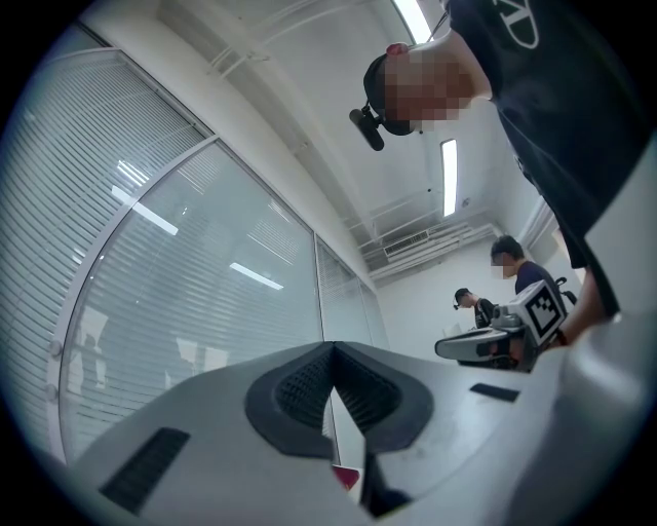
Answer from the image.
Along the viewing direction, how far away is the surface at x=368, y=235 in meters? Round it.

About 3.4 metres.

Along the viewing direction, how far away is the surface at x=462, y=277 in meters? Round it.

About 2.7 metres.

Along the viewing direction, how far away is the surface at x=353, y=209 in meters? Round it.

About 2.8 metres.

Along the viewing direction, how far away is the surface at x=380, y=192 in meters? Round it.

About 2.5 metres.

